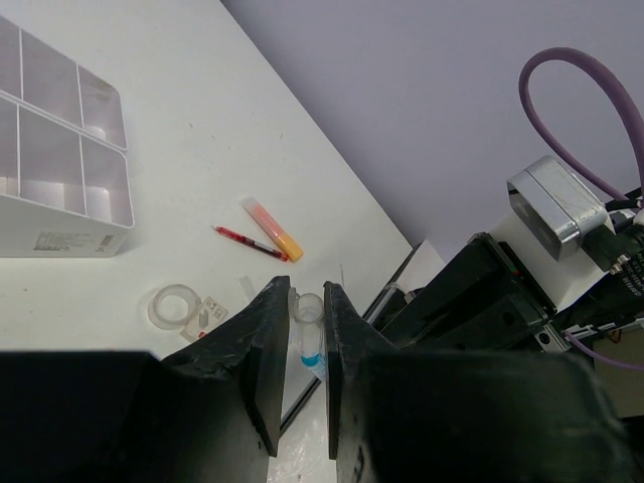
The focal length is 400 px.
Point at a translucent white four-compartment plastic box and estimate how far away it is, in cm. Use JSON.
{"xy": [47, 143], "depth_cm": 36.3}
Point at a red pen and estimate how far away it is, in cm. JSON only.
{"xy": [239, 238], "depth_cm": 55.4}
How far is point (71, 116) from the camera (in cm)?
37.9
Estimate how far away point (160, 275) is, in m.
0.464
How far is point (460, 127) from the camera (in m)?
0.725
